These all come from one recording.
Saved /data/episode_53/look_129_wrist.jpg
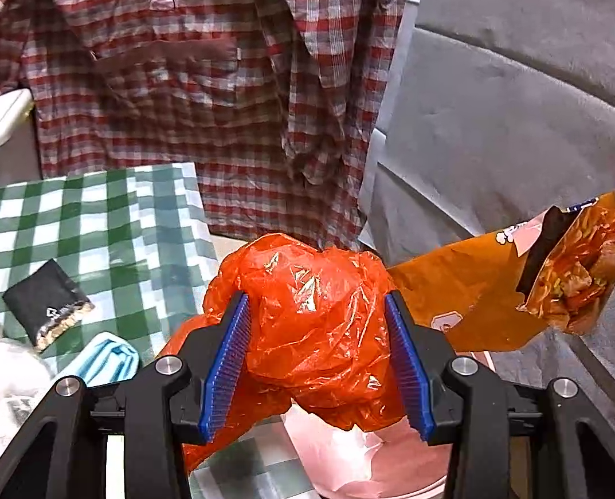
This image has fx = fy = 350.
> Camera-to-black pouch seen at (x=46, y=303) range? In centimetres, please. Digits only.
25.5
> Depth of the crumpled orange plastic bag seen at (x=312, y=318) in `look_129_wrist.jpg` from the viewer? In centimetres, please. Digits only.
10.7
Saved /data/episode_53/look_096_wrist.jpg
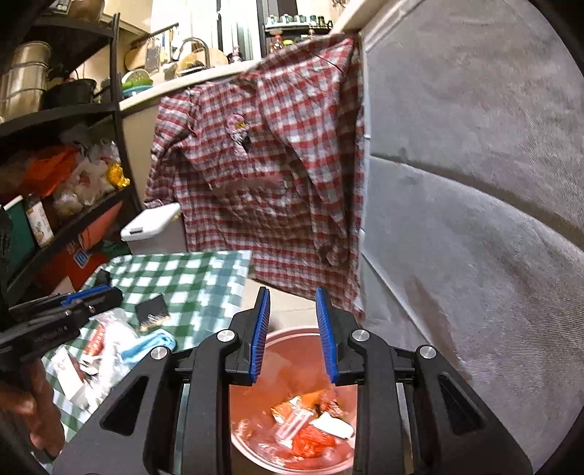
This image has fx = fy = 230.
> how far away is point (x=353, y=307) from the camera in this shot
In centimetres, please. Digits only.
56.0
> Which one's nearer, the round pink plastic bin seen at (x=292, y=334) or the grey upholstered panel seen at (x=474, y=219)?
grey upholstered panel
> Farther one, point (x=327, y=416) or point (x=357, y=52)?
point (x=327, y=416)
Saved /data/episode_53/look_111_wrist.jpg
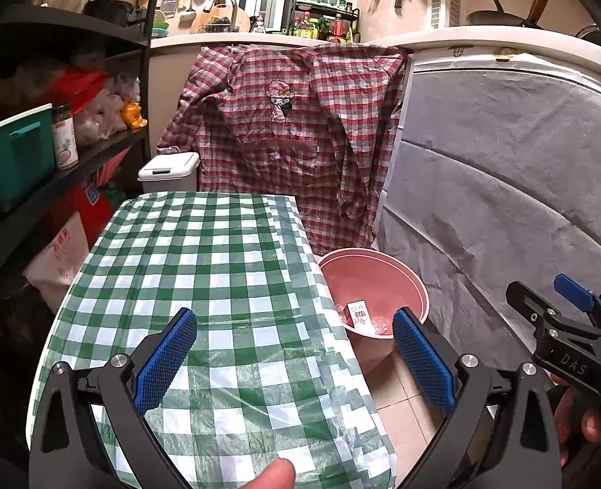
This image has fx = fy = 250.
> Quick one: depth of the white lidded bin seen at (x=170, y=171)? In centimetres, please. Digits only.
68.8
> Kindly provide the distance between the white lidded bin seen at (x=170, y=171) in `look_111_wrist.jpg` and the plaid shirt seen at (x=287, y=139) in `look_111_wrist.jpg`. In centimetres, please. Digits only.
41.2
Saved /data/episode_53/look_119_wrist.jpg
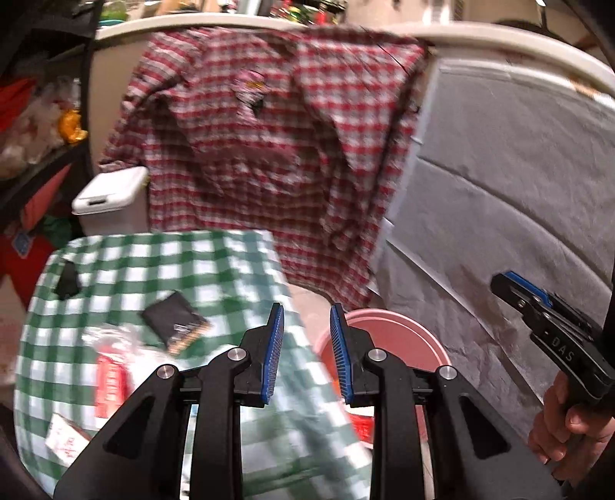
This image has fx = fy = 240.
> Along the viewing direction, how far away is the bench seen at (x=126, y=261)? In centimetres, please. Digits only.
31.8
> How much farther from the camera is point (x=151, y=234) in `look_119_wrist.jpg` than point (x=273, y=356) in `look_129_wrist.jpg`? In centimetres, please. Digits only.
27.4
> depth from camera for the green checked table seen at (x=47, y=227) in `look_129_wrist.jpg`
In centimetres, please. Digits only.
32.0
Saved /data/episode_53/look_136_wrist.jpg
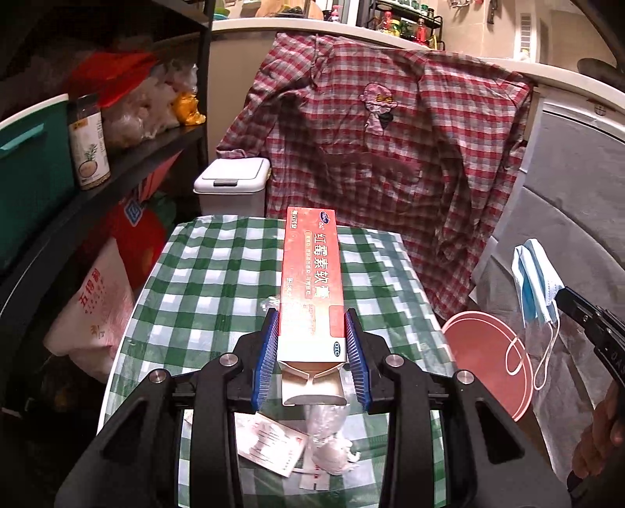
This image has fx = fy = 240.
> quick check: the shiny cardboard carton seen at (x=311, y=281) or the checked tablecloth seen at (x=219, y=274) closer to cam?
shiny cardboard carton
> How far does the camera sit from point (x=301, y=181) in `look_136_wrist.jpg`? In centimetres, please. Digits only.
79.8
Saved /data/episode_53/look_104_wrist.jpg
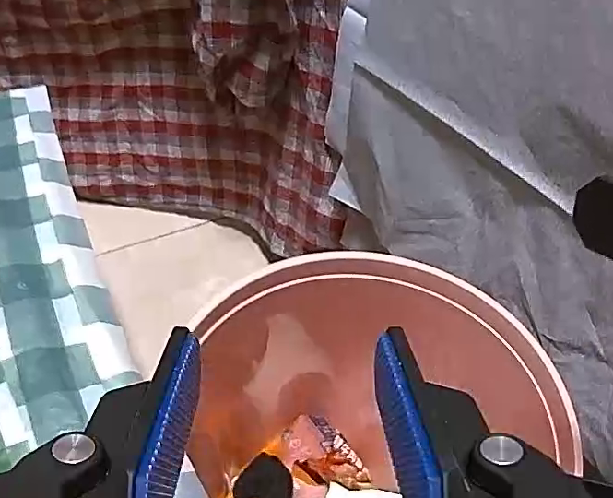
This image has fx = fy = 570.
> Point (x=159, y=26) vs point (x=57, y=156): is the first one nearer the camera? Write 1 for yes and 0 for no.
0
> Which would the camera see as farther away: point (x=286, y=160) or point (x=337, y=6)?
point (x=286, y=160)
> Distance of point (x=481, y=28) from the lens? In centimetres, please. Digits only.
33.7
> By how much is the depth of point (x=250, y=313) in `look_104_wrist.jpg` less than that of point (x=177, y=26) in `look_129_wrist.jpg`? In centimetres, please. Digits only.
12.8
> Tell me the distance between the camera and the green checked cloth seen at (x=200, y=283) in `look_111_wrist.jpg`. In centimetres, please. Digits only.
37.3
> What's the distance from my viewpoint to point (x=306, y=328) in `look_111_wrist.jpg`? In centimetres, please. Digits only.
32.9
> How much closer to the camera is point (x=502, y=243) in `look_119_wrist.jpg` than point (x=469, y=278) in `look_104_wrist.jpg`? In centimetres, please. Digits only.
14.8
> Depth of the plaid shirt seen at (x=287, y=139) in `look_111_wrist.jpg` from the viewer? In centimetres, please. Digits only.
79.2
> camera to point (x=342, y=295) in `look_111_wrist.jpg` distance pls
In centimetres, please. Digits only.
61.2
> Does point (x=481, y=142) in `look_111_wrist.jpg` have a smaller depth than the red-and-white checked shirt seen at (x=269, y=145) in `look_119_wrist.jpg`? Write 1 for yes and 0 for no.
1
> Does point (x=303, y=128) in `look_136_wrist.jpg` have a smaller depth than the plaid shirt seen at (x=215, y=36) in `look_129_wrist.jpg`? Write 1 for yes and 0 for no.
0
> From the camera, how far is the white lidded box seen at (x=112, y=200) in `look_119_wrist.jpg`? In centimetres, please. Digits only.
40.9
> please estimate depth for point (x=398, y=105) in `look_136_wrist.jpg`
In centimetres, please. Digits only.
52.9
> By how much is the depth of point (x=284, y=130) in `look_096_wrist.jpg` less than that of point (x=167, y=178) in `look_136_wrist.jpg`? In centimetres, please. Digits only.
19.8
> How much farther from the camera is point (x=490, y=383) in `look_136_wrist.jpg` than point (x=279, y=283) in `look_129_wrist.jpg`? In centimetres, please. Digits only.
25.9
